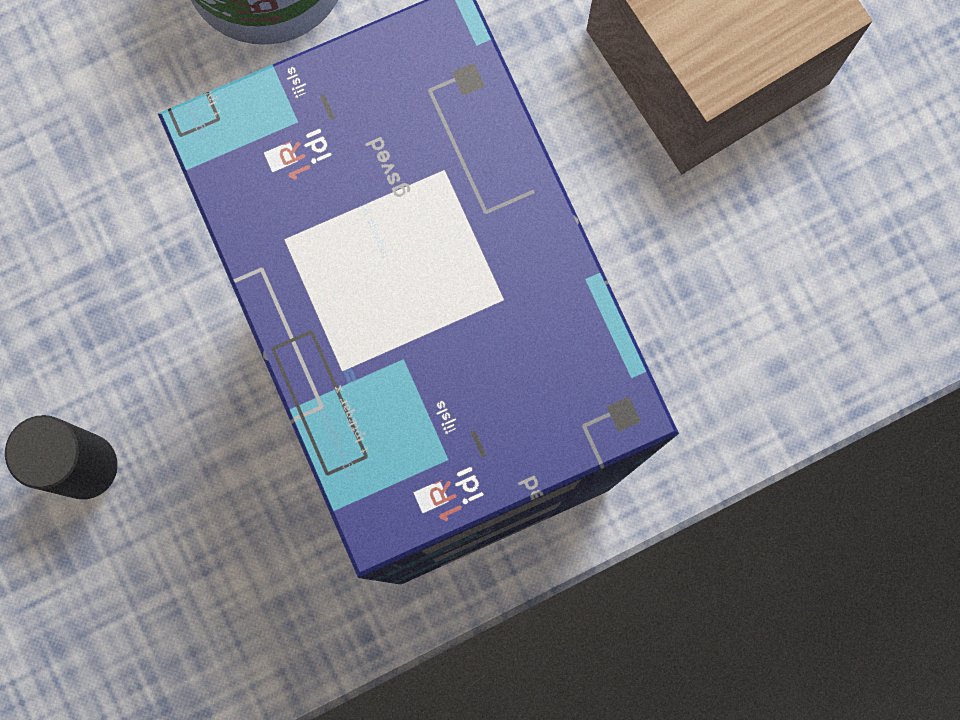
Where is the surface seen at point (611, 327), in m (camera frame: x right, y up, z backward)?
(0.024, 0.006, -0.284)

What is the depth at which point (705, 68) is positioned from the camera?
1.321 feet

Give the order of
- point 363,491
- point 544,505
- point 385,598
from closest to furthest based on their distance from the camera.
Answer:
point 363,491
point 544,505
point 385,598

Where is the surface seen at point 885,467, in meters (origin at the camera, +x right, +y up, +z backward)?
(0.298, -0.079, -1.155)

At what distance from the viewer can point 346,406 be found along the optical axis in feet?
0.925

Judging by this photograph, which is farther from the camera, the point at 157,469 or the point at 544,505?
the point at 157,469

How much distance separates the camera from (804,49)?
0.403m

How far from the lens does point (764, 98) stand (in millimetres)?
417

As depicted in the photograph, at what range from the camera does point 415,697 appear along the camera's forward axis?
1.130m

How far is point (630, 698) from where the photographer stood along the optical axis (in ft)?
3.708

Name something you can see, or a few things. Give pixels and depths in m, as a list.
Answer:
- box (419, 288): 0.285 m

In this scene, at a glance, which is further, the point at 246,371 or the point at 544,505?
the point at 246,371

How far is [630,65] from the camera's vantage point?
436 mm

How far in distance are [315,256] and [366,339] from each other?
18 millimetres

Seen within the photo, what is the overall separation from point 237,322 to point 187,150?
6.24 inches

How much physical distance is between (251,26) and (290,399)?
7.55 inches

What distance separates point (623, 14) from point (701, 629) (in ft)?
2.582

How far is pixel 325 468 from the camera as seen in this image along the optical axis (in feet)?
0.920
